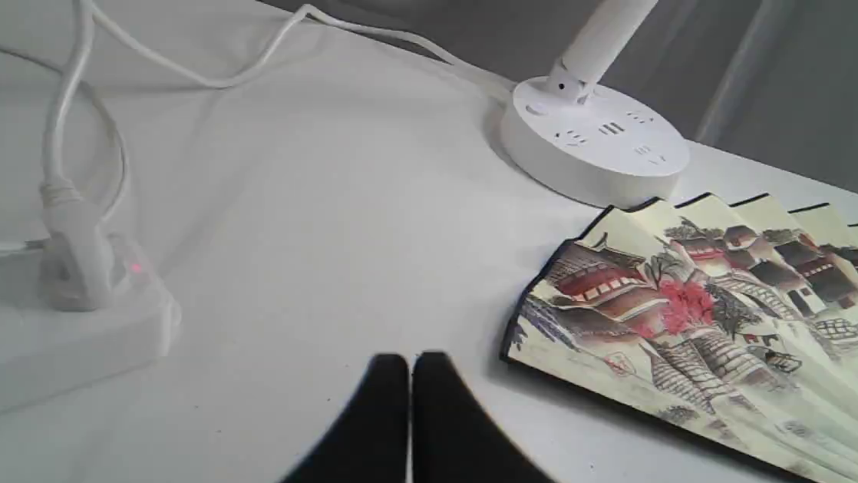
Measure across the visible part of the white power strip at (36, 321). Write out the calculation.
Real span ≈ 6.1 cm
Opposite edges: (19, 253), (54, 393)
Span in the image = √((54 - 19)² + (393 - 253)²) = 144 px
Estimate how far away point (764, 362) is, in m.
0.403
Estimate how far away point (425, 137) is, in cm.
52.7
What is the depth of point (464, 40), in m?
1.324
